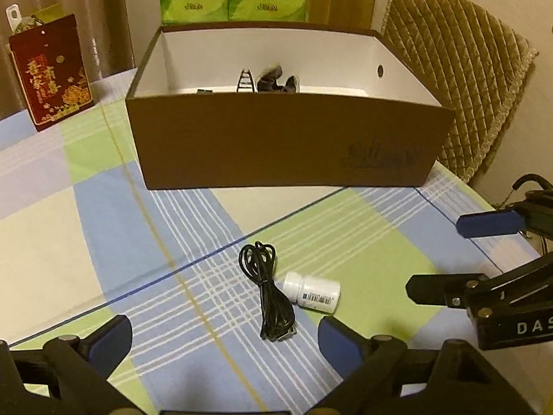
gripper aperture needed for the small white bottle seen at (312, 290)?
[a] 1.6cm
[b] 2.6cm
b
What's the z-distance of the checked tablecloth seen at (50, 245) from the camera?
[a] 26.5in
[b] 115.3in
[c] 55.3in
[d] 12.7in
d
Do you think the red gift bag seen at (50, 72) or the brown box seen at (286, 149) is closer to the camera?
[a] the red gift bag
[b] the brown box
b
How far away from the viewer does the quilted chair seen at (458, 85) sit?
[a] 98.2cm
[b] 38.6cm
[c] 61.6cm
c
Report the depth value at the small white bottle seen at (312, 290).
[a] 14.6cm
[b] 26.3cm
b
